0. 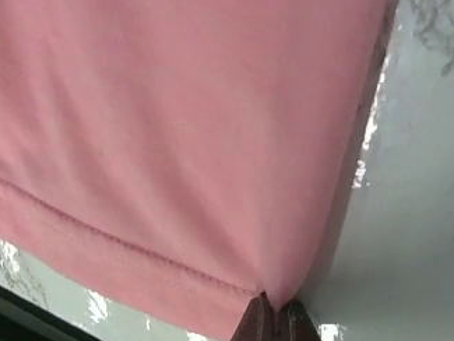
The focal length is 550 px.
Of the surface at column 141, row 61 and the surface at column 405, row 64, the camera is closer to the surface at column 405, row 64.
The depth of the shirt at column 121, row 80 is 145 mm.
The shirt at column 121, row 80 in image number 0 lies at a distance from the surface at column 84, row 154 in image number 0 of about 28 mm.
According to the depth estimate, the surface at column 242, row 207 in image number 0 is 137 mm from the camera.
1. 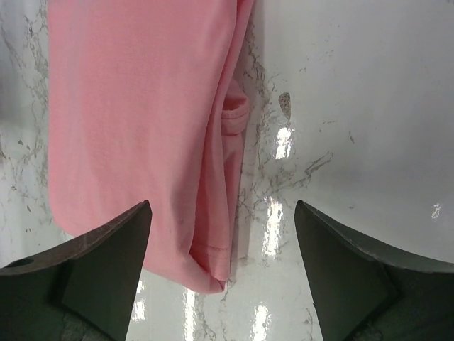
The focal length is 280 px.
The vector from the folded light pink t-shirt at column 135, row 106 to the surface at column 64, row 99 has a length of 84 mm.
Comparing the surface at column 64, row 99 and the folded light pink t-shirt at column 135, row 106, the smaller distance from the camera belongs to the folded light pink t-shirt at column 135, row 106.
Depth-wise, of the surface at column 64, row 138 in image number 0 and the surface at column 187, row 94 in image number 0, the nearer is the surface at column 187, row 94 in image number 0.
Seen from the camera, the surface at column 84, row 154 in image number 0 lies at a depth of 162 mm.
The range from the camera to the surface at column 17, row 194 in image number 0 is 187 mm.
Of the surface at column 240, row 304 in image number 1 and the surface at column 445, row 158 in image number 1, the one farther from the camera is the surface at column 240, row 304 in image number 1.
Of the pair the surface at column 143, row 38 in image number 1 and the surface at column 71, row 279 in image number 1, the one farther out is the surface at column 143, row 38 in image number 1.
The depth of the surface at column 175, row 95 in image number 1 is 163 mm.
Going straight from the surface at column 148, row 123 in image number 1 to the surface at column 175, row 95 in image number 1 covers 29 mm.
